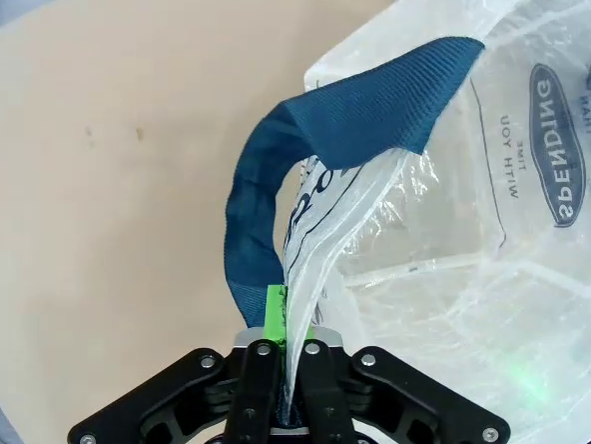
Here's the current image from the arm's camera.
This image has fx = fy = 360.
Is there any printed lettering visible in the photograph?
Yes, printed lettering is visible in the photograph.

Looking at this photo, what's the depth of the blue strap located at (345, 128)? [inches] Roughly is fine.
4 inches.

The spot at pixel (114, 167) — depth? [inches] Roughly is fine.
13 inches.

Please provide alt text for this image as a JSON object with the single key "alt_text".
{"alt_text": "A black robotic gripper holds the edge of a translucent printed plastic bag with a blue woven strap above a beige surface."}

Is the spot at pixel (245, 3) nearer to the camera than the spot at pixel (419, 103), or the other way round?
The spot at pixel (419, 103).

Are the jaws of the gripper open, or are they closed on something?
The jaws are closed on the edge of an item.

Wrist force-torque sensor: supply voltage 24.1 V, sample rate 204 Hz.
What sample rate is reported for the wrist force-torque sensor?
204 Hz

